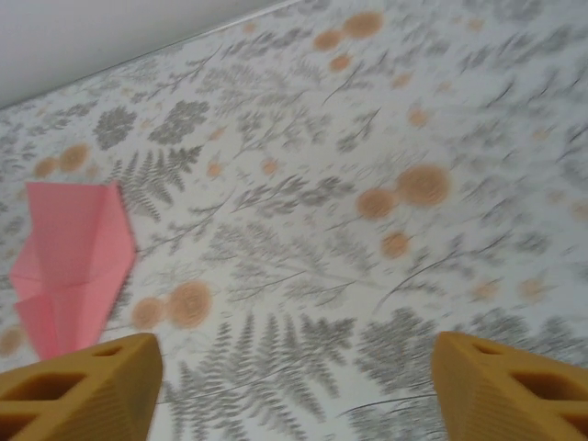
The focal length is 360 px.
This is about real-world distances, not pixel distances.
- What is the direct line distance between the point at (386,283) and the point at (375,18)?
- Approximately 28.4 cm
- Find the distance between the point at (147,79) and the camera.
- Approximately 44.3 cm
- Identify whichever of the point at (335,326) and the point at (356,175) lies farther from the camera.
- The point at (356,175)
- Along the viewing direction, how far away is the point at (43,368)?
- Approximately 7.3 cm
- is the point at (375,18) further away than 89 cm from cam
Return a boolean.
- False
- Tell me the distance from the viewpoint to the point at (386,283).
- Approximately 26.8 cm
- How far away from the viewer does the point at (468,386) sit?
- Approximately 7.6 cm
